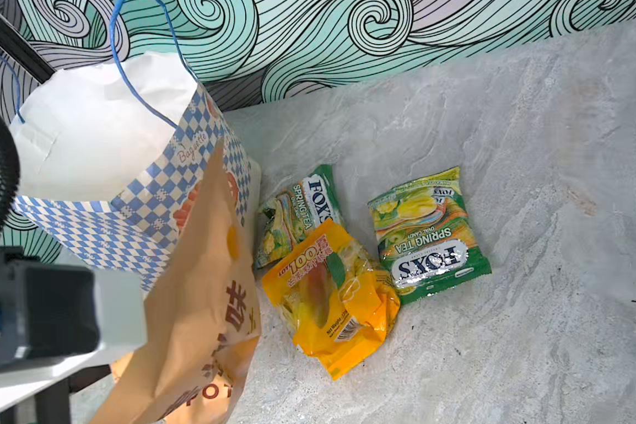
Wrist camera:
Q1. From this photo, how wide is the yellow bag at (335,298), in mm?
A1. roughly 164 mm

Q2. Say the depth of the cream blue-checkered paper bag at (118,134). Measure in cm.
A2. roughly 60.6 cm

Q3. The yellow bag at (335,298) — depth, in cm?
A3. roughly 45.5 cm

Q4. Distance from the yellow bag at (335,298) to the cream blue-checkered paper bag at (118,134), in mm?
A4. roughly 449 mm

